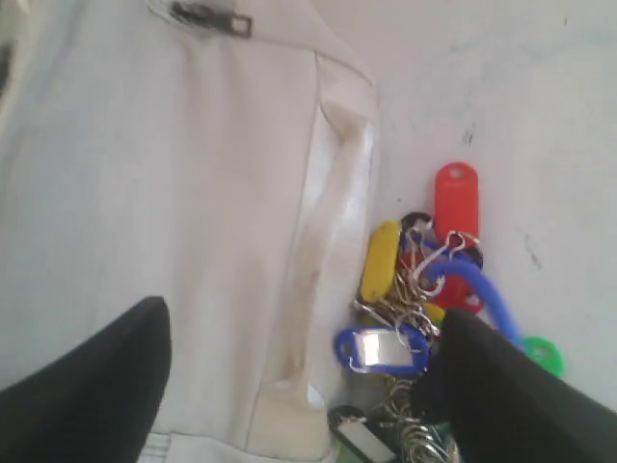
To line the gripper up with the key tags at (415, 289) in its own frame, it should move 5 cm to the right and 4 cm down.
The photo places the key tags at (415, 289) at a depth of 22 cm.
